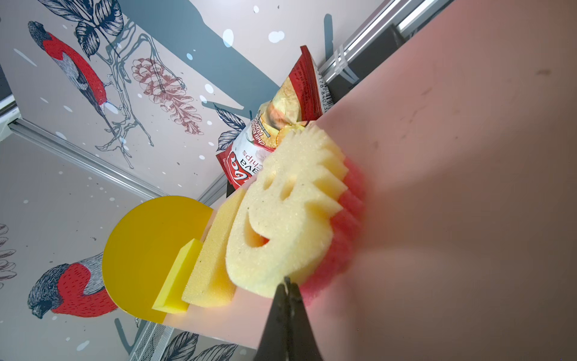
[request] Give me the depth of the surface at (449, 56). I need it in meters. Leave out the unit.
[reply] 0.121
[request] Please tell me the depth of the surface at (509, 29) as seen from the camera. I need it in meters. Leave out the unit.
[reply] 0.098
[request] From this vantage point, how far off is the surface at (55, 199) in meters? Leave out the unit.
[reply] 0.592
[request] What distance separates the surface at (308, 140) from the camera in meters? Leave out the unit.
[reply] 0.135
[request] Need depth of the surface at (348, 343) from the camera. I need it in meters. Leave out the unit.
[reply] 0.086
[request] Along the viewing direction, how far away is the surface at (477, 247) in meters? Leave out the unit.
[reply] 0.068
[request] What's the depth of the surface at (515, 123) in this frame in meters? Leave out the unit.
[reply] 0.077
